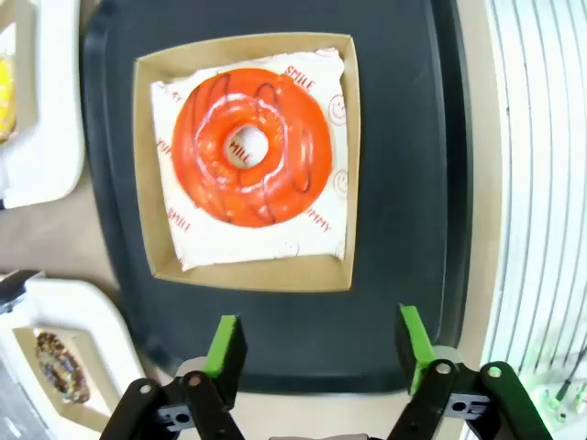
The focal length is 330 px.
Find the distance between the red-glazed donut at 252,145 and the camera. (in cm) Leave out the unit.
18.8
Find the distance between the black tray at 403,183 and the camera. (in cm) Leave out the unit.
20.2
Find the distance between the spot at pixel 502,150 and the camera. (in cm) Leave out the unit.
18.0
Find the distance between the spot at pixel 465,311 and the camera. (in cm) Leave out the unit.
21.2
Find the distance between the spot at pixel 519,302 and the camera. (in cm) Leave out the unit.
34.6
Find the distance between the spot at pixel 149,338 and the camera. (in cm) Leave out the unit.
26.7
